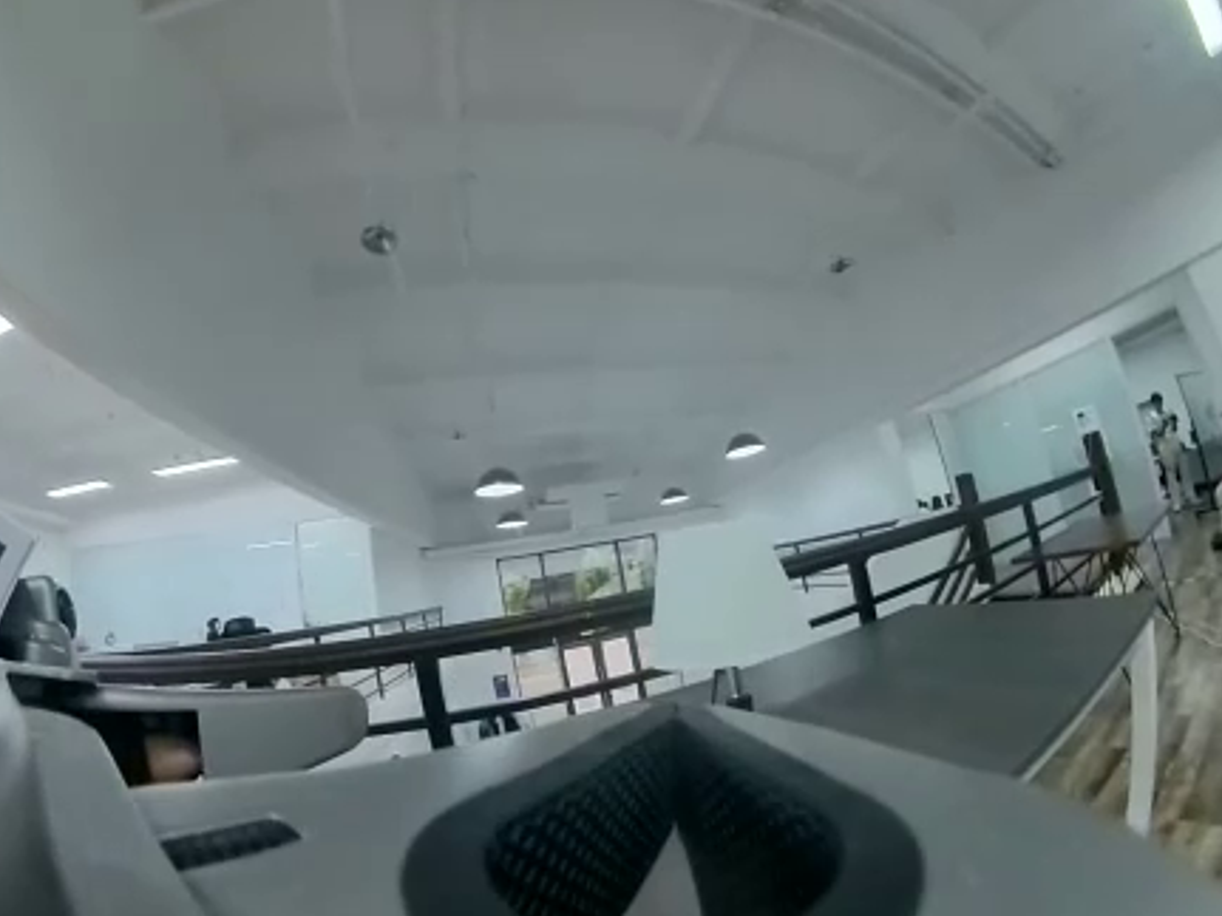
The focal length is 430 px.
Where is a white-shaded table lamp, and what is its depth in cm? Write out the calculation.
Position in the image: (730, 608)
Endpoints: (656, 606), (806, 620)
Size in pixels = √((806 − 656)² + (620 − 606)²) = 151 px
Real size ≈ 19.0 cm
Distance = focal length × real size ÷ size in pixels = 430 × 19.0 ÷ 151 = 54.1 cm
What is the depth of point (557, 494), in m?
7.294
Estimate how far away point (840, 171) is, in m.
2.754
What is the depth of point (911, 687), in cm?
74.5
